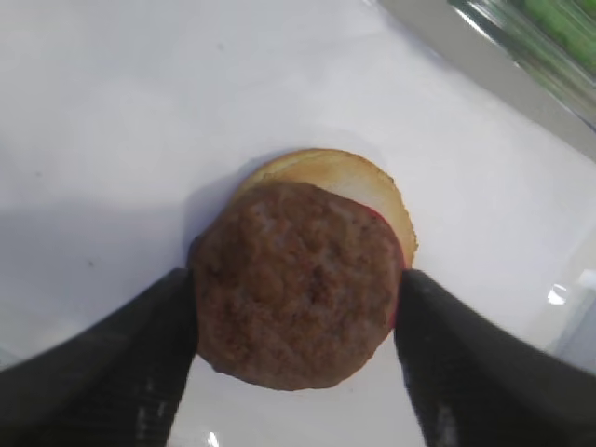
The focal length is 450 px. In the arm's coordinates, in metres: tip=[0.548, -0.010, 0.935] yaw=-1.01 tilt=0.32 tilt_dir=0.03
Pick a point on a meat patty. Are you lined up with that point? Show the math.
Meat patty: at (296, 265)
Where the gripper would land: (277, 263)
Error right in the picture ≈ 0.008 m
Error up in the picture ≈ -0.001 m
Picture right, in the arm's axes = (cos(yaw), sin(yaw)) = (cos(-1.01), sin(-1.01)) = (0.532, -0.847)
Picture up, in the arm's axes = (-sin(yaw), cos(yaw)) = (0.847, 0.532)
Move = error right × picture right + error up × picture up = 0.008 × (0.532, -0.847) + (-0.001) × (0.847, 0.532) = (0.003, -0.007) m
New position = tip + move = (0.548, -0.010) + (0.003, -0.007) = (0.551, -0.017) m
Length of the move = √(0.003² + (-0.007)²) = 0.008 m
Lined up (within 0.02 m)? 0.008 < 0.02, so yes
